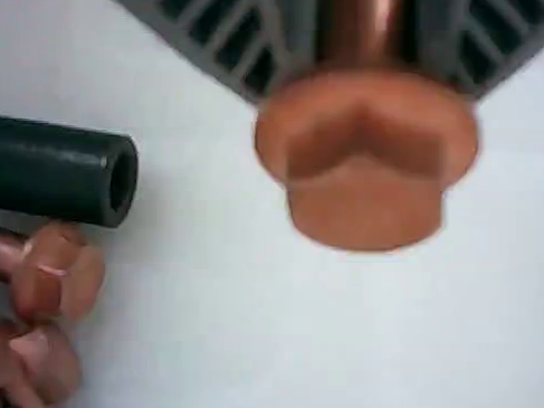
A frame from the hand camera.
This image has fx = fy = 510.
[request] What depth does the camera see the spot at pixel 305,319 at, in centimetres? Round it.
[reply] About 23 centimetres.
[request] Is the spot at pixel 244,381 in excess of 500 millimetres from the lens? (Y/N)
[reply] N.
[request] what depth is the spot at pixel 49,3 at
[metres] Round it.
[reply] About 0.18 metres.
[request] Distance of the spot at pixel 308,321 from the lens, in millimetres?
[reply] About 230 millimetres.
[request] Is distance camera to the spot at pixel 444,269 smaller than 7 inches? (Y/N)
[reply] N.
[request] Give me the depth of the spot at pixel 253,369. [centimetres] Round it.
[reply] About 24 centimetres.
